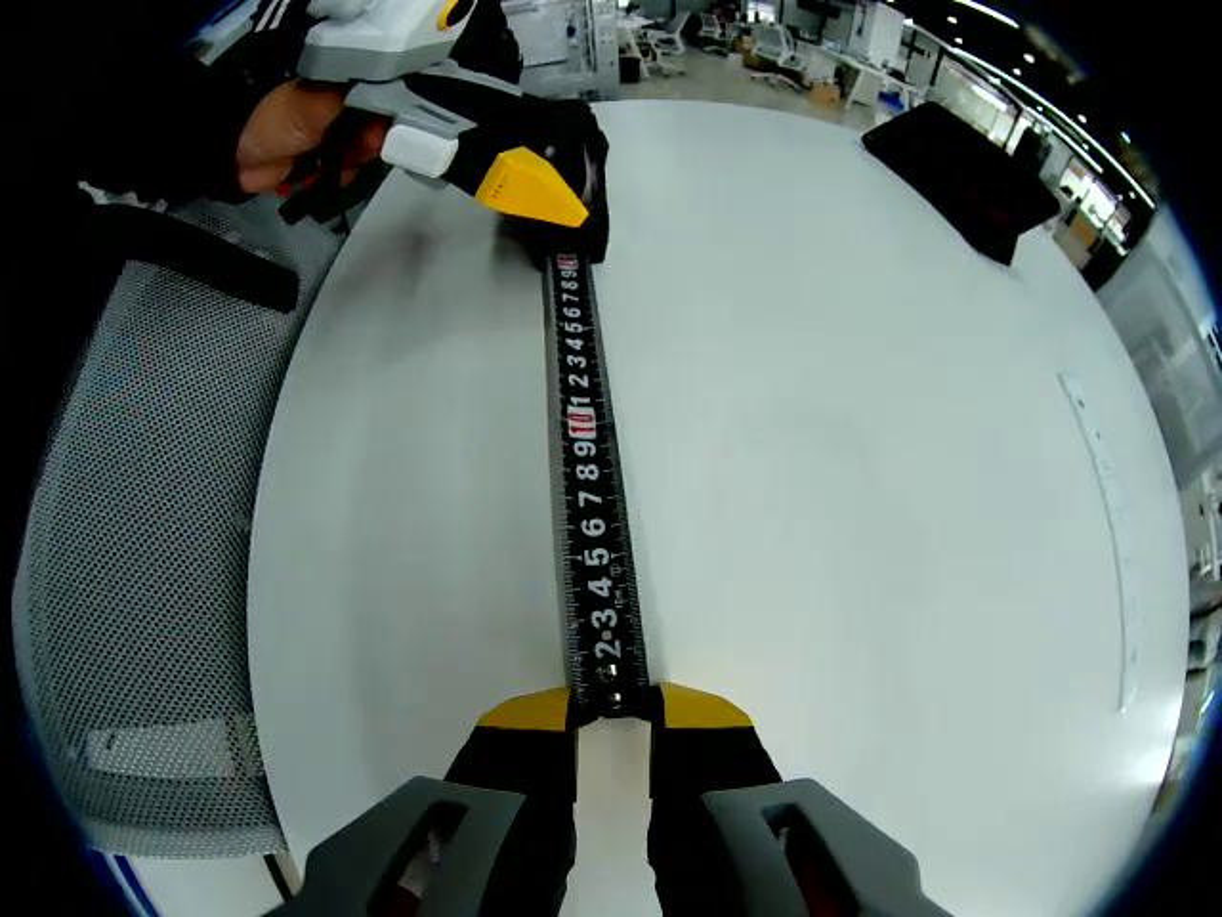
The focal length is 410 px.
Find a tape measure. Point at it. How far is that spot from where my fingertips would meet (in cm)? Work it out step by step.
Where the fingertips would meet: at (627, 670), depth ~ 12.5 cm
Tape measure: at (608, 673), depth ~ 10.8 cm
Forward = object depth - fingertip depth = 10.8 - 12.5 = -1.7 cm
Right of the fingertips ~ -0.6 cm
Down from the fingertips ~ -0.8 cm
Straight-line distance = sqrt(forward**2 + right**2 + down**2) = sqrt((-1.7)**2 + (-0.6)**2 + (-0.8)**2) = 2.0 cm
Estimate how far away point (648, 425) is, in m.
0.155
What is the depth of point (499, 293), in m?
0.183
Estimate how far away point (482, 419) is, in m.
0.159
